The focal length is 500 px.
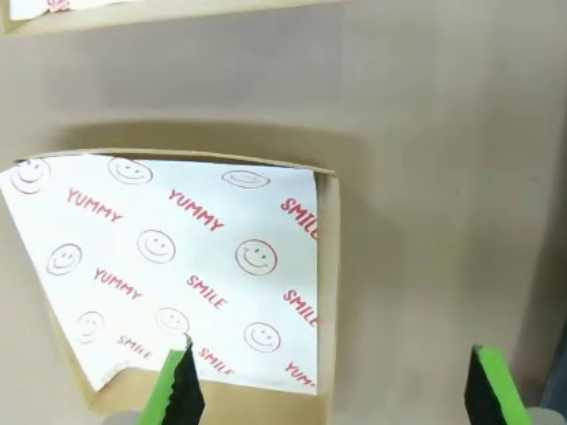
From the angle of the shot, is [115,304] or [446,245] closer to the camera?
[446,245]

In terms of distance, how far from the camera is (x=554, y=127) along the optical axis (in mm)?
157

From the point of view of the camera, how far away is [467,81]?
0.520 feet

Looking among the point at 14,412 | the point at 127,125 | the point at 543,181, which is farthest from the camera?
the point at 14,412

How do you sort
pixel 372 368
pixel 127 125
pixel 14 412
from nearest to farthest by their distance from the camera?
pixel 127 125
pixel 372 368
pixel 14 412

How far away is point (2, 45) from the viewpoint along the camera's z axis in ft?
0.62

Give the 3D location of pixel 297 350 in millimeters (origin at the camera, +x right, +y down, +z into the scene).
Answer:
(6, 63, 219)

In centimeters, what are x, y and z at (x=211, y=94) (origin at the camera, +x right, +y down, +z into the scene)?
(-2.7, -4.4, 18.0)

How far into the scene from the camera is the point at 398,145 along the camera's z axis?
6.83 inches

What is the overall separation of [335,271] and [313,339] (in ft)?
0.13

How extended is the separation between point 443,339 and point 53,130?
0.634 ft

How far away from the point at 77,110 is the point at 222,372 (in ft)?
0.46

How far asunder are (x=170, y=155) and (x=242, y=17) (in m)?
0.06

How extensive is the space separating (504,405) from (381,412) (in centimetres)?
14.3

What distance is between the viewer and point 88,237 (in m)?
0.20

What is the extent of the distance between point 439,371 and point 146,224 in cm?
14.5

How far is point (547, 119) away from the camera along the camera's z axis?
6.17 inches

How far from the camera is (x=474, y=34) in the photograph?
0.15 m

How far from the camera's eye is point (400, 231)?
0.19 m

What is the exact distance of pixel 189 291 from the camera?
220mm

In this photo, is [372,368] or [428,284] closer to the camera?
[428,284]

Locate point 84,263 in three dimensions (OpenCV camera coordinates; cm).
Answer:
(-8.9, 2.2, 20.8)
